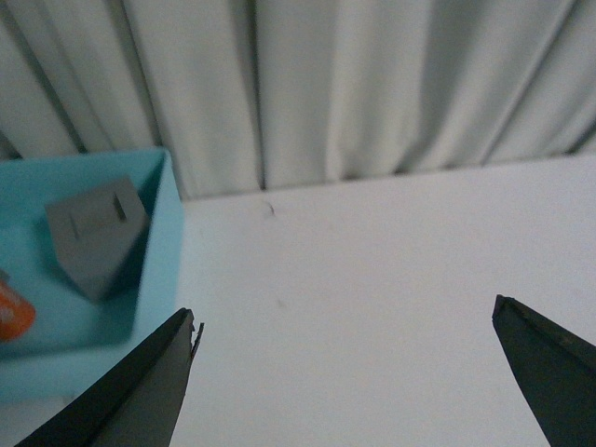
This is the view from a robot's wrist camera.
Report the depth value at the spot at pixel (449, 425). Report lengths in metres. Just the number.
0.326
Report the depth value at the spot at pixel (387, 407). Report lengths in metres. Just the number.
0.336
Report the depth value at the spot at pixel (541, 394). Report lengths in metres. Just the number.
0.083
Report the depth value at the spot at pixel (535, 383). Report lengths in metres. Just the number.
0.085
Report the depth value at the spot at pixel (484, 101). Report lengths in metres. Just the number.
0.461
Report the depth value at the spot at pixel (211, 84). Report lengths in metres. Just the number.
0.394
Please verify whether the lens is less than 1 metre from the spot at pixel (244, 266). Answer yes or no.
yes
